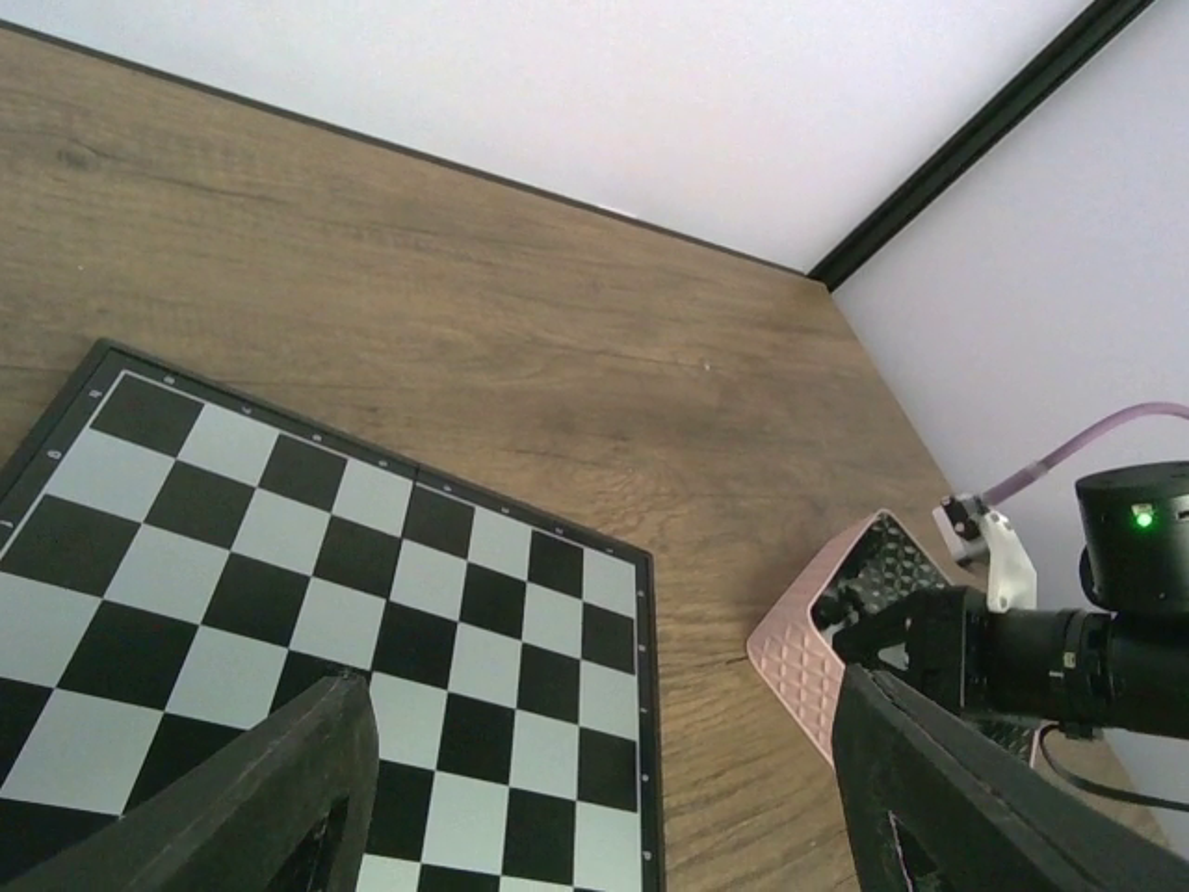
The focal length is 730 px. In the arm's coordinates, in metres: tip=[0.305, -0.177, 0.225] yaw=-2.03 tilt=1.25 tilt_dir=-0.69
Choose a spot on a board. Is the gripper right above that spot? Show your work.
Board: at (212, 552)
Spot straight below the gripper: below the picture
Gap right in the picture ≈ -0.050 m
Gap up in the picture ≈ 0.120 m
Picture right, in the arm's axes = (cos(yaw), sin(yaw)) = (cos(-2.03), sin(-2.03)) = (-0.443, -0.896)
Picture up, in the arm's axes = (-sin(yaw), cos(yaw)) = (0.896, -0.443)
Move = gap right · picture right + gap up · picture up = -0.050 · (-0.443, -0.896) + 0.120 · (0.896, -0.443) = (0.130, -0.008) m
Goal = tip + move = (0.305, -0.177) + (0.130, -0.008) = (0.435, -0.185) m
Distance to move = √(0.130² + (-0.008)²) = 0.130 m
Lined up (within 0.02 m)? 0.130 ≥ 0.02, so no
